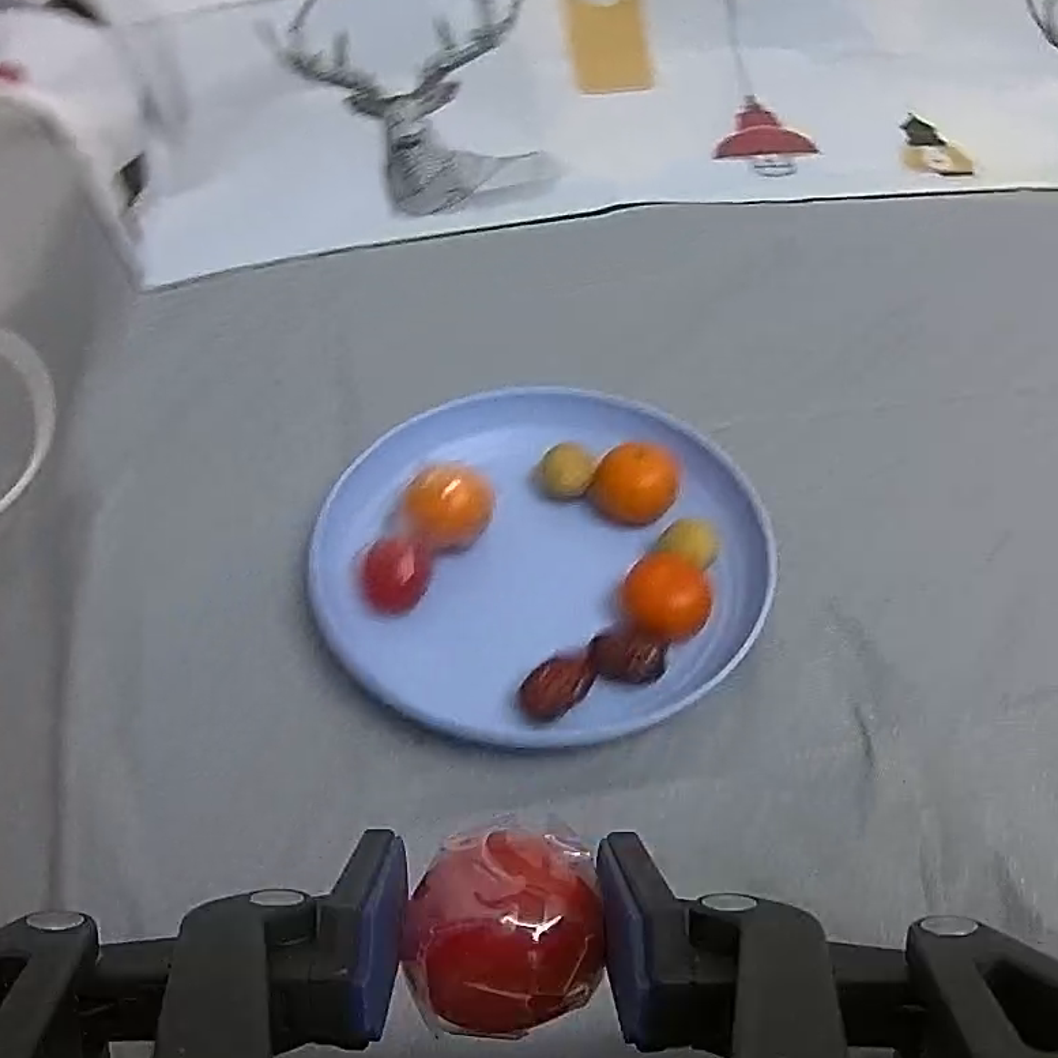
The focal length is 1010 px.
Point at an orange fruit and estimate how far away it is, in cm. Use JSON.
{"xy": [639, 479], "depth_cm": 45.8}
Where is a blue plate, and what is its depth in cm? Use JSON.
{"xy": [524, 595], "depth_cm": 44.7}
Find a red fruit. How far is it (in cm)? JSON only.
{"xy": [396, 565], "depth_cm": 43.1}
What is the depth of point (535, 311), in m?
0.58
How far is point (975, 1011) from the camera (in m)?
0.08
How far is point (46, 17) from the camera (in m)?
0.55
